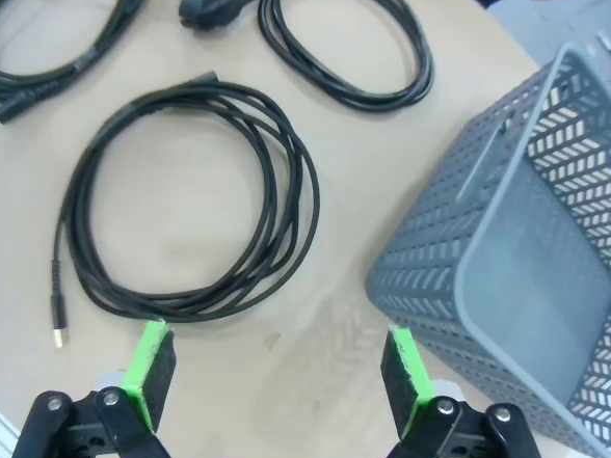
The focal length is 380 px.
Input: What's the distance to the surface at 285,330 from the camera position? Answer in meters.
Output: 0.254 m.
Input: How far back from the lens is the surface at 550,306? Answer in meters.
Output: 0.308 m.
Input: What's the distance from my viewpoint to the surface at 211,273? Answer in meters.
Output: 0.248 m.
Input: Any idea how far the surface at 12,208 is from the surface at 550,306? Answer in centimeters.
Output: 46.9 cm.
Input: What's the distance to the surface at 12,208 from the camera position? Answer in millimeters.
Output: 218 mm.
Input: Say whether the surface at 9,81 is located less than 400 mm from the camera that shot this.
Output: Yes.
